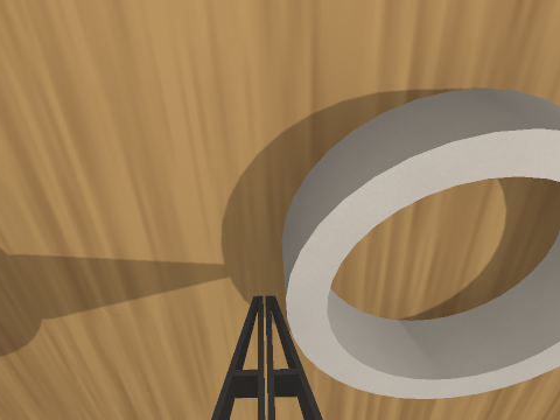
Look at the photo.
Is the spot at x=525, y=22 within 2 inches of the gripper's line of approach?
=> Nope.
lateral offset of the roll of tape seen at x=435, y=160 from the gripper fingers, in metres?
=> 0.04 metres right.
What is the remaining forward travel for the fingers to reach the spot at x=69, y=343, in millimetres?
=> 14 millimetres.
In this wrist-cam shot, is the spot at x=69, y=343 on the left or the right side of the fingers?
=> Left.
